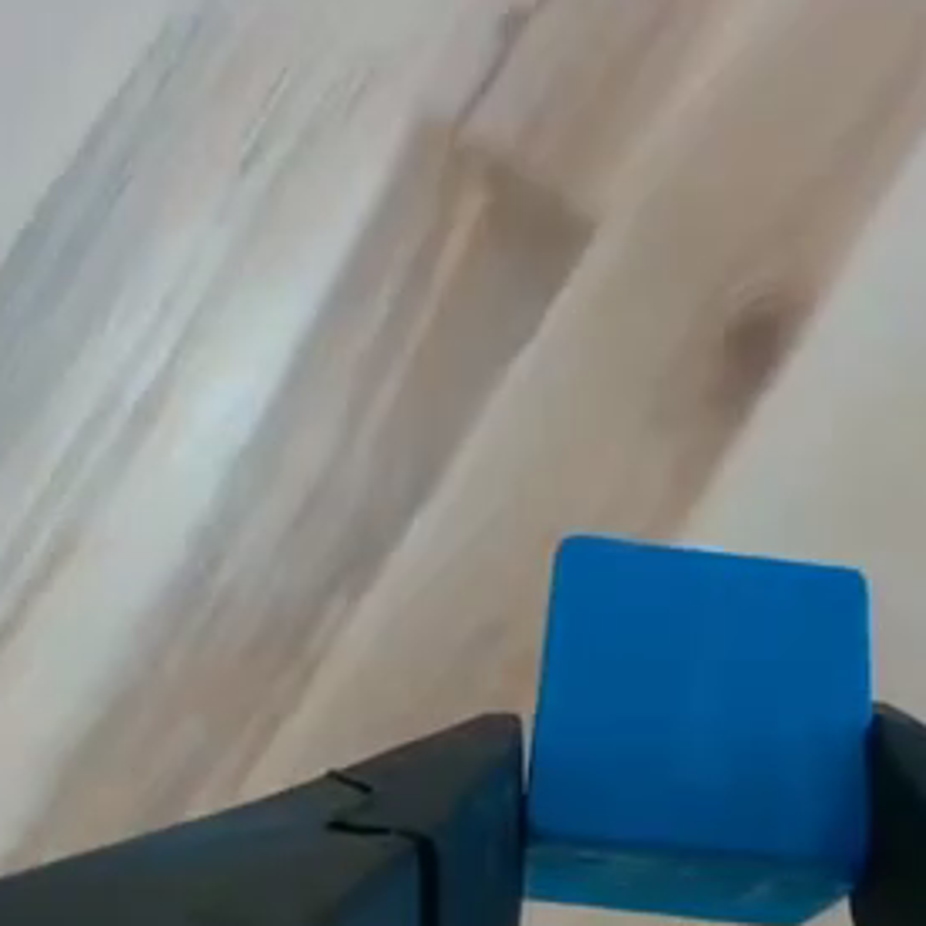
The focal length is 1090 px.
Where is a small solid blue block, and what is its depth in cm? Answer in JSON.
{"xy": [702, 729], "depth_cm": 9.4}
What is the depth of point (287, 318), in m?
0.200
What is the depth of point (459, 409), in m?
0.203
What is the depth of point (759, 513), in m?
0.208
